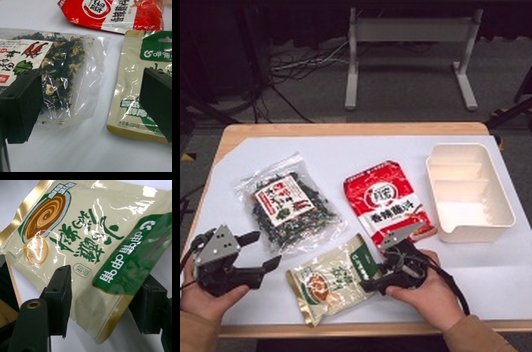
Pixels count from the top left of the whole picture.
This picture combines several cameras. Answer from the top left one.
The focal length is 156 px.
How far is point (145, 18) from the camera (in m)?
0.30
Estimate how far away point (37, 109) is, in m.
0.10
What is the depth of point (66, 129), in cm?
18.2
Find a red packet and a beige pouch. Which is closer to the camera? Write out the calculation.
Red packet: pixel (113, 12), depth ~ 33.4 cm
Beige pouch: pixel (167, 67), depth ~ 23.4 cm
Comparison: 23.4 < 33.4
Answer: beige pouch
